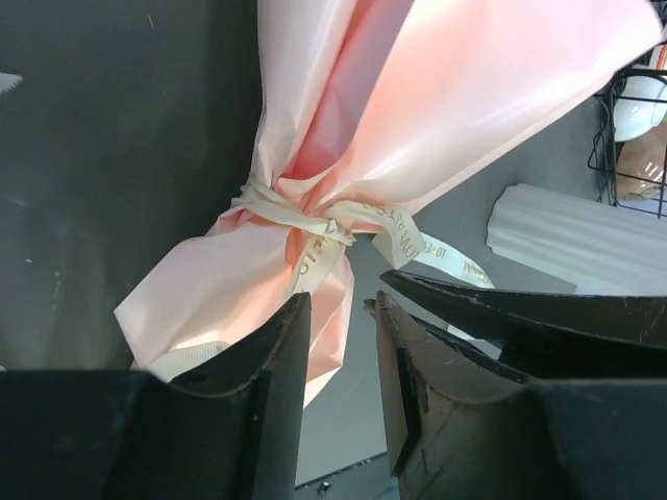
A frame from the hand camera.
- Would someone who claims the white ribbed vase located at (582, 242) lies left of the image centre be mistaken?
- Yes.
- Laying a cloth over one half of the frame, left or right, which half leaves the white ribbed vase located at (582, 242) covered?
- Right.
